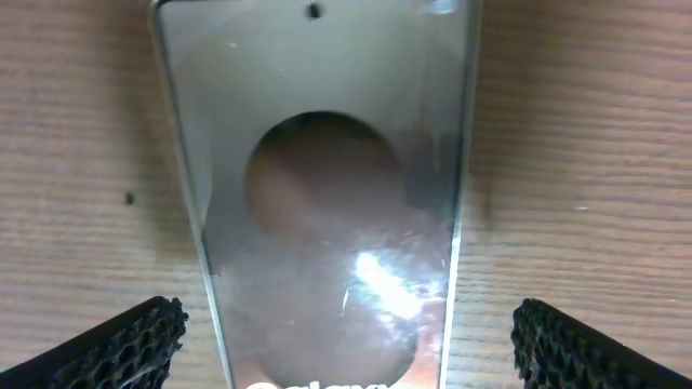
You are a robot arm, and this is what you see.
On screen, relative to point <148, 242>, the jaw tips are lower.
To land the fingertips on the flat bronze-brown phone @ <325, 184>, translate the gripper 0.01 meters left, 0.03 meters up and 0.02 meters forward.
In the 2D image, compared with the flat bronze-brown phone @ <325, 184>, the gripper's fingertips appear lower.
